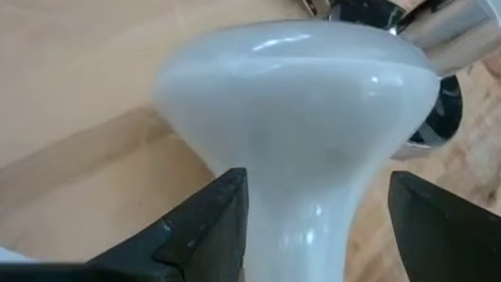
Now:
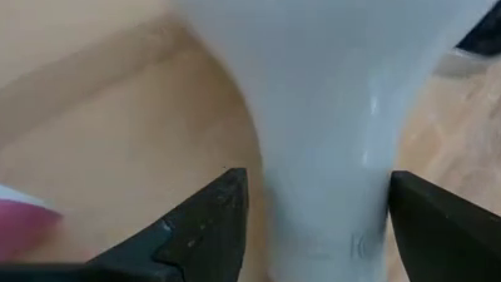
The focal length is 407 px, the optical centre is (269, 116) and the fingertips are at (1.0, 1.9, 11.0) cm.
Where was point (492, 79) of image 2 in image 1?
[433, 163]
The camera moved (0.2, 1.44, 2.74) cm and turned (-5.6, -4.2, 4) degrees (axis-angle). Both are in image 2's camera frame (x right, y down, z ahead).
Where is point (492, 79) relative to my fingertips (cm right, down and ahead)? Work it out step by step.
In image 1: (433, 163)
Lens distortion: small
With the camera's turn undone = (433, 163) rotated by (5.6, 4.2, -4) degrees = (469, 111)
Parallax in y = 111 - 79 = 32 px
Pixels from centre = 111 - 116 = -5 px
Depth = (focal length * move down - pixels from centre * move ahead) / parallax = (407 * 1.44 - (-5) * 2.74) / 32 = (586.08 - (-13.7)) / 32 = 599.78 / 32 = 18.7 cm
Right of the camera = (x - centre x) * depth / focal length = (492 - 269) * 18.7 / 407 = 10.2 cm
Down from the camera = (y - centre y) * depth / focal length = (79 - 116) * 18.7 / 407 = -1.7 cm
Offset = (right, down, depth) - fingertips = (10.2, -1.7, 18.7) - (1.0, 1.9, 11.0) = (9.2, -3.6, 7.7) cm
Between the fingers? no
